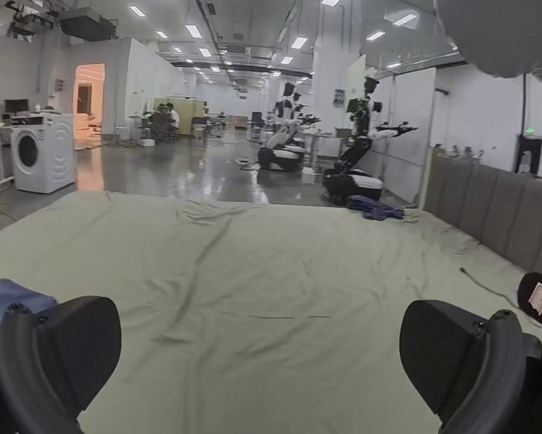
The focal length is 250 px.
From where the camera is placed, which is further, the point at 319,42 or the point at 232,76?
the point at 232,76

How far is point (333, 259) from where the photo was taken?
78.8cm

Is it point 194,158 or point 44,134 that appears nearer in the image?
point 44,134

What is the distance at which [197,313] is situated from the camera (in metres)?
0.500

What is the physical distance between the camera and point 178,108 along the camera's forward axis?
637.0 cm

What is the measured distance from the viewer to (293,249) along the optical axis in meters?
0.826

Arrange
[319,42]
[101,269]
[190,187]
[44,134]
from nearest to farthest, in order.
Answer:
[101,269], [44,134], [190,187], [319,42]

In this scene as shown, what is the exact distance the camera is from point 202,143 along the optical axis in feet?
21.219

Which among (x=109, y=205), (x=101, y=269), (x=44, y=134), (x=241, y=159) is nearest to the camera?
(x=101, y=269)

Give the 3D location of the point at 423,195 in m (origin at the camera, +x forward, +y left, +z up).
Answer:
(1.369, -0.931, 0.103)

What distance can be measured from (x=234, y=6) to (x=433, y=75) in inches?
265.09

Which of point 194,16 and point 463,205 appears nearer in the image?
point 463,205

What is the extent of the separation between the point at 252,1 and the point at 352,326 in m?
8.401

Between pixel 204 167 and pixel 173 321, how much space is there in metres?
4.089

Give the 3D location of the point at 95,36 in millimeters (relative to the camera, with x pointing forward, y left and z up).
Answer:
(4609, 4928, 4836)

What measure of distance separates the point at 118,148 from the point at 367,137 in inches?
217.95

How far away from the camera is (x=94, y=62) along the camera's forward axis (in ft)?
16.619

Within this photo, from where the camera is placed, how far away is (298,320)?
522 millimetres

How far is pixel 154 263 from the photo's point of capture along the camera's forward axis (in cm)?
64.3

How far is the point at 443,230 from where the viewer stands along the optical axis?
1.058 m

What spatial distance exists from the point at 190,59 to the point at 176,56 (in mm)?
473

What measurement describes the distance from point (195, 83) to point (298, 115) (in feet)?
13.530

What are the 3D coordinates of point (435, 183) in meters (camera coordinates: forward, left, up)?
(1.252, -0.945, 0.161)
